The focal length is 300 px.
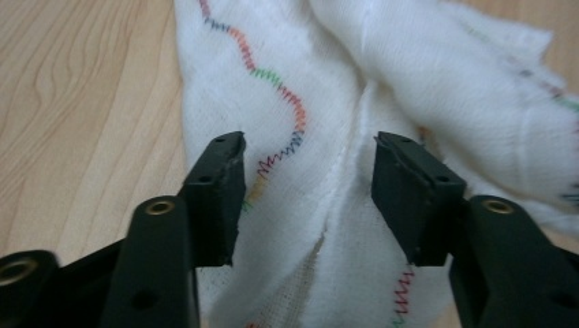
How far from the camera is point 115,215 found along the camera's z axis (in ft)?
0.372

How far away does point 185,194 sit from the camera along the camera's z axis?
0.073 metres

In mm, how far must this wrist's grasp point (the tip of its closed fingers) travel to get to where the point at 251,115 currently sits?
33

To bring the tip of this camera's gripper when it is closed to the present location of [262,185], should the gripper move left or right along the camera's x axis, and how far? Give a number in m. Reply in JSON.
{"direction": "left", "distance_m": 0.019}

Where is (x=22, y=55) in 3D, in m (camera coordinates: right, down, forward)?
(-0.127, -0.052, 0.140)

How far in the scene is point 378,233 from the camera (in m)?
0.093

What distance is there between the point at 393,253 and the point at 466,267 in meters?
0.029

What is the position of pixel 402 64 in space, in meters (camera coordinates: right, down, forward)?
(0.039, -0.034, 0.102)

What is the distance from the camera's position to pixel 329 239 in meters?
0.100

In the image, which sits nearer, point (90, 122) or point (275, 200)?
point (275, 200)

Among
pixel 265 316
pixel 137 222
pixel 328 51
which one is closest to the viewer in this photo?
pixel 137 222

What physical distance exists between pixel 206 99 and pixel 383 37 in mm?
76

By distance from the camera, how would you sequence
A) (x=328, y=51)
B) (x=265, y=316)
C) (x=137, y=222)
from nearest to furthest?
(x=137, y=222)
(x=265, y=316)
(x=328, y=51)

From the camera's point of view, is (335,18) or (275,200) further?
(335,18)

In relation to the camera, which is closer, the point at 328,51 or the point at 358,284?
the point at 358,284

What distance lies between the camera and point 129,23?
14.7 cm

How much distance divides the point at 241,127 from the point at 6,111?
108 millimetres

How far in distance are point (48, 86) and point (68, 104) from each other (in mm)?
15

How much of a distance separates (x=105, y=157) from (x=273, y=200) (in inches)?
2.99

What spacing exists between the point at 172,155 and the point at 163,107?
24 mm

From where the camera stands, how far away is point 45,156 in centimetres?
12.2

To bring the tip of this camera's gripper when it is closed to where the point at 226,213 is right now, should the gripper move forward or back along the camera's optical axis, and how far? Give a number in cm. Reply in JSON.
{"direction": "back", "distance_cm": 3.5}

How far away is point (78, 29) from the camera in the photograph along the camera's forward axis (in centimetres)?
14.6

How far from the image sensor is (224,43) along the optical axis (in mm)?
141

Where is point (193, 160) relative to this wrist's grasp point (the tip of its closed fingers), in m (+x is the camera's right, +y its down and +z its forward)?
(-0.049, -0.003, 0.009)

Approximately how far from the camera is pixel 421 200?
0.072m

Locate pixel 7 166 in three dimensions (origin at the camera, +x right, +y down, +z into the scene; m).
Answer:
(-0.116, 0.001, 0.121)
